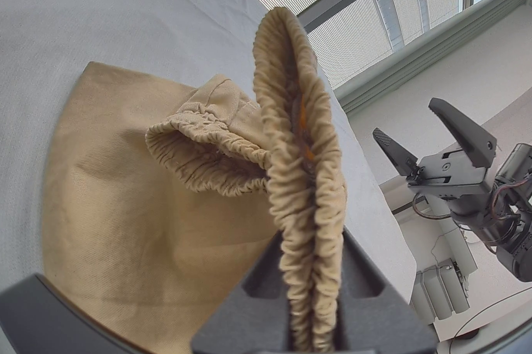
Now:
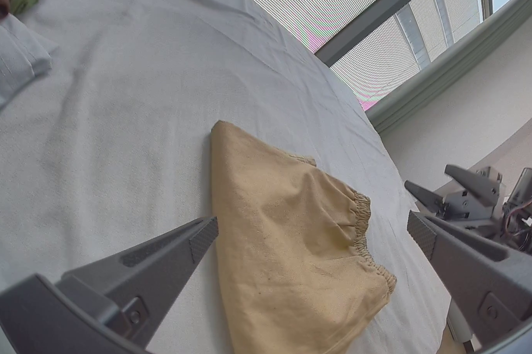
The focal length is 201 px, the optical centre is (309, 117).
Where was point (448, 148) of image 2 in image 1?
[414, 135]
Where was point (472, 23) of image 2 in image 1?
[450, 11]
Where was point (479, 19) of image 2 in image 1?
[459, 8]
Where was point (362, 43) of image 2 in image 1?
[334, 18]
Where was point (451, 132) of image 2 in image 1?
[418, 118]
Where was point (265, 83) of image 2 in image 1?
[204, 38]
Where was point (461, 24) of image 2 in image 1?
[439, 12]
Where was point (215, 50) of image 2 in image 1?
out of view
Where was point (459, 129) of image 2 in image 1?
[427, 116]
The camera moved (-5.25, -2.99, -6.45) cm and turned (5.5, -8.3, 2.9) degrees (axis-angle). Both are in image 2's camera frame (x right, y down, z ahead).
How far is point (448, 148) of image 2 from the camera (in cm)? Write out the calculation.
In image 1: (414, 135)
Lens distortion: too large to triangulate
Depth by eye ~ 162.9 cm
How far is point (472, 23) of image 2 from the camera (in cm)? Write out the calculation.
In image 1: (450, 11)
Lens distortion: too large to triangulate
Depth by eye ~ 151.1 cm
